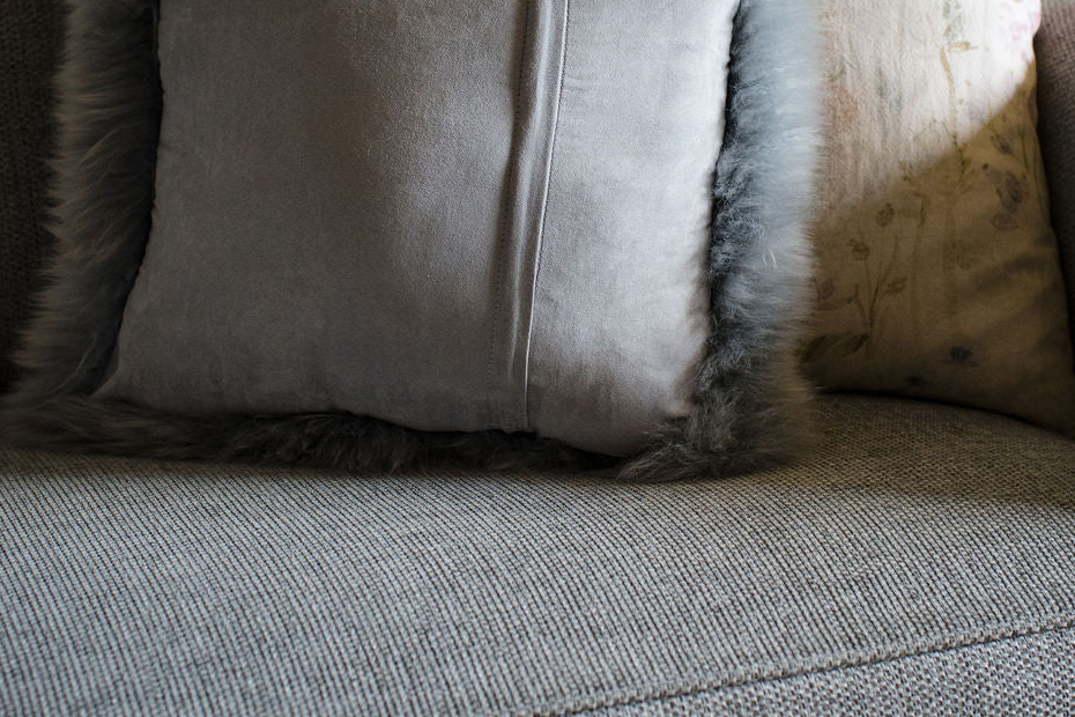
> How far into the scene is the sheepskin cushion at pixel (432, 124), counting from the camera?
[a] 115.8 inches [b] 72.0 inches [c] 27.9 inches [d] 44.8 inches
d
